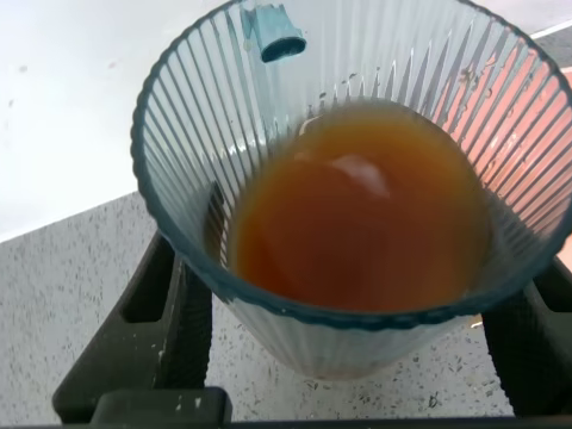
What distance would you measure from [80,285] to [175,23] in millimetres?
256

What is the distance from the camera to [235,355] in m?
0.286

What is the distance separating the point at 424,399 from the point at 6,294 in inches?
15.99

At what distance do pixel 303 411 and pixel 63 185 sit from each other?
0.955 ft

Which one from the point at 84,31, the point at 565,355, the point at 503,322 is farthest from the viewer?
the point at 84,31

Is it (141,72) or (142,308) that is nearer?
(142,308)

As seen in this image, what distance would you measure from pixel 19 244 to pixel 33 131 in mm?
178

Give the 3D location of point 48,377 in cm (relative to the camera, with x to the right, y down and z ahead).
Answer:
(-20.6, 14.2, 34.4)

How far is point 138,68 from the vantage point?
266 millimetres

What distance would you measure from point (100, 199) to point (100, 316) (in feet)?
0.387

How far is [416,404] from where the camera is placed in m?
0.230

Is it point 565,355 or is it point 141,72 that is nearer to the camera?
point 565,355

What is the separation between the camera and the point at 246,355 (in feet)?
0.929

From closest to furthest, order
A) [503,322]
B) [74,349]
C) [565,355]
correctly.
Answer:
[565,355]
[503,322]
[74,349]

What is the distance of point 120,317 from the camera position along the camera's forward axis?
0.257 feet

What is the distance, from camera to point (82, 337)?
345mm

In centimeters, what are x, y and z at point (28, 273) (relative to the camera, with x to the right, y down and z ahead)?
(-26.1, 6.0, 40.1)

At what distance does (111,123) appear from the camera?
0.308m

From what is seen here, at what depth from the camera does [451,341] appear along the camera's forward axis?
0.235 m

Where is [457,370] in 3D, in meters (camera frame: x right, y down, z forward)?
(0.105, 0.095, 0.229)

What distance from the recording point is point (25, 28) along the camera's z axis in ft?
0.756

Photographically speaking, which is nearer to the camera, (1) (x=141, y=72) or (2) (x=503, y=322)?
(2) (x=503, y=322)

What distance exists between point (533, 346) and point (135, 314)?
3.22 inches
